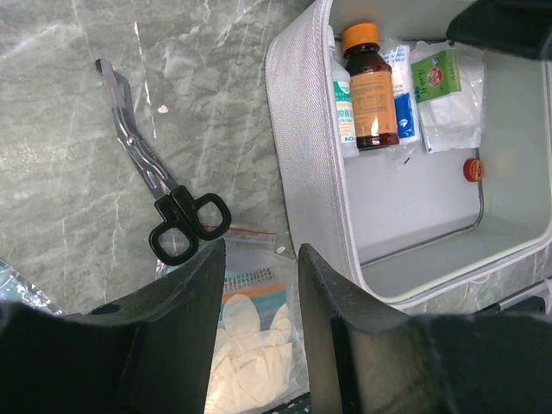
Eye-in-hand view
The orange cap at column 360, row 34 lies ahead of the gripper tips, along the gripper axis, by 7.7 in.
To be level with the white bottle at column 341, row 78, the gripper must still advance 5.7 in.
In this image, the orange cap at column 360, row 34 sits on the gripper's right.
